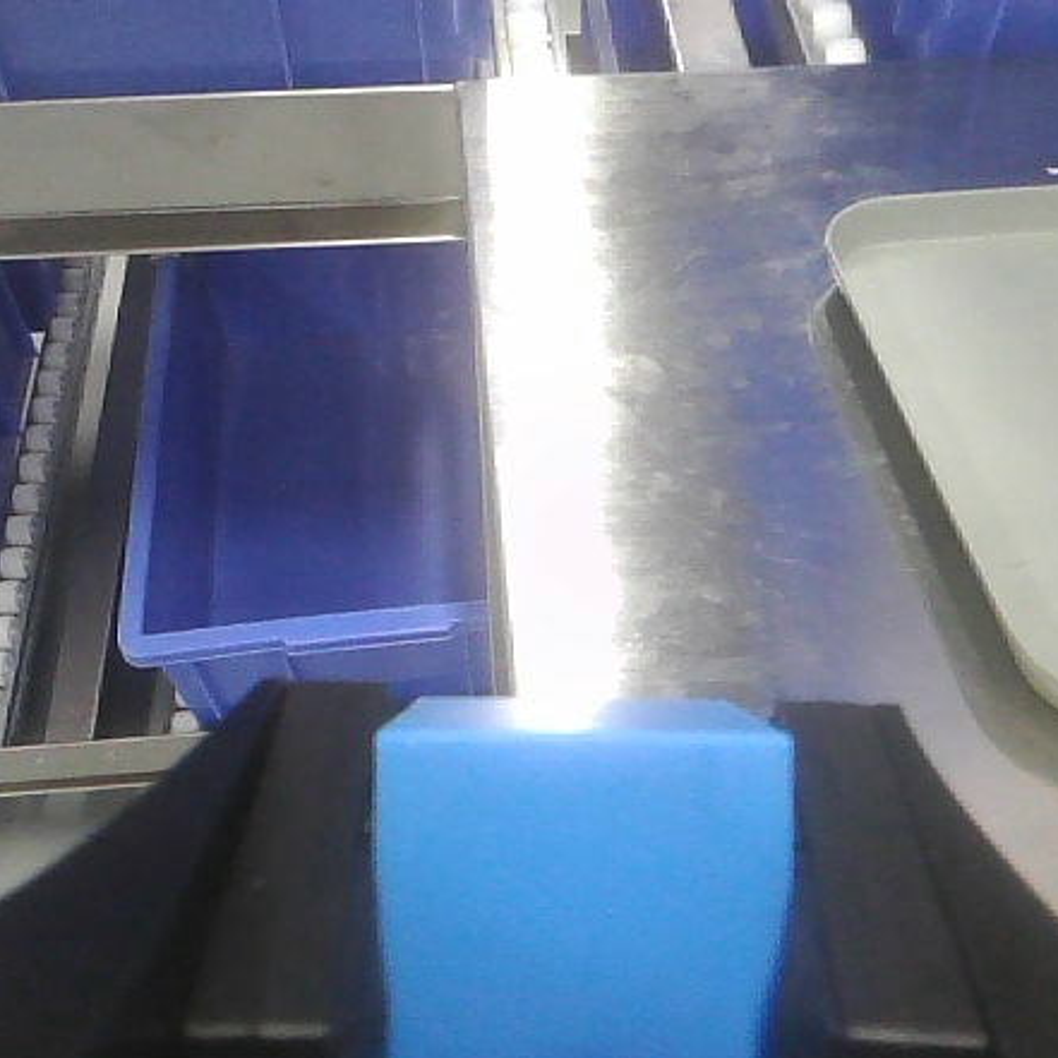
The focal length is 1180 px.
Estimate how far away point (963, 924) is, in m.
0.09
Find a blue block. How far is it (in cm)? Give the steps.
Position in the image: (586, 876)
Edges: (382, 924), (783, 924)
Size in the image = 783 − 382 = 401 px
Real size ≈ 3.3 cm
Distance from the camera = focal length × real size / size in the image = 1180 × 3.3 / 401 = 9.7 cm
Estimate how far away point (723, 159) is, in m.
0.51
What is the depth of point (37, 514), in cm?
111.0
